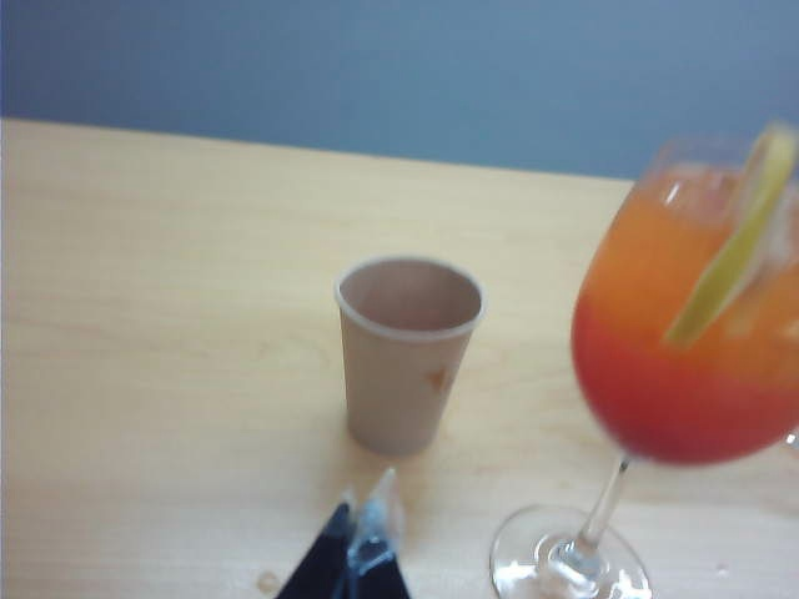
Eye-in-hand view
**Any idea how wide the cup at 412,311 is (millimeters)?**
I'd say 61 mm.

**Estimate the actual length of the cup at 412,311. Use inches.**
That's around 4.2 in.

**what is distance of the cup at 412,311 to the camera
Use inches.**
Depth: 12.6 in.

